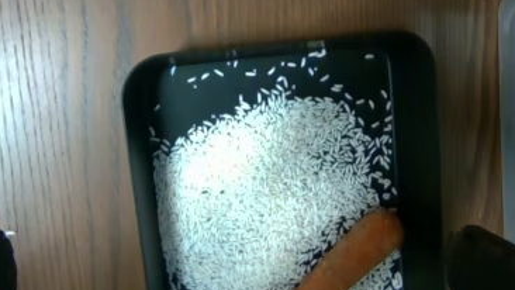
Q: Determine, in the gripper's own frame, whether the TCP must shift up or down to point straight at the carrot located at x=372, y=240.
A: down
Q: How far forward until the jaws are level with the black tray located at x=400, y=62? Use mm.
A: ~210 mm
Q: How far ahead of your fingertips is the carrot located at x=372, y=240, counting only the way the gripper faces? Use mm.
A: ~156 mm
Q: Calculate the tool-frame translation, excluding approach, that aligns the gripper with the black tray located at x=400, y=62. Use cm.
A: 11.5 cm to the right and 4.4 cm down
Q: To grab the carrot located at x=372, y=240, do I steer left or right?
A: right
